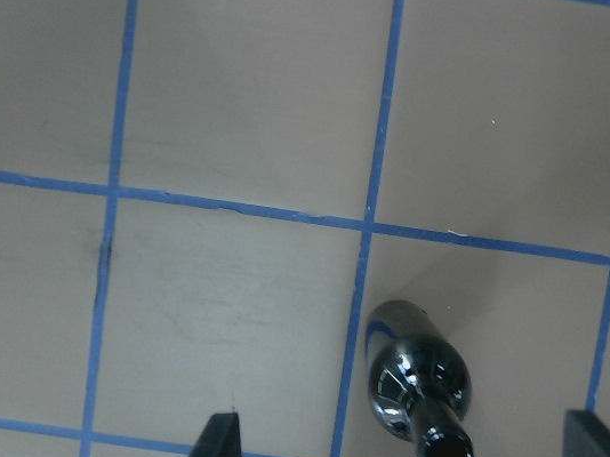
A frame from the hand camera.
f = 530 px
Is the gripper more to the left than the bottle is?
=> yes
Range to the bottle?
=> 34.1cm
